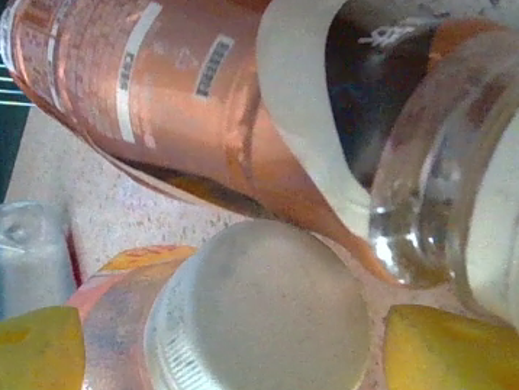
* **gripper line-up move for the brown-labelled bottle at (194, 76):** left by 0.3 inches; up by 1.5 inches
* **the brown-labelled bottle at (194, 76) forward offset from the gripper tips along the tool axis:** 0.7 inches
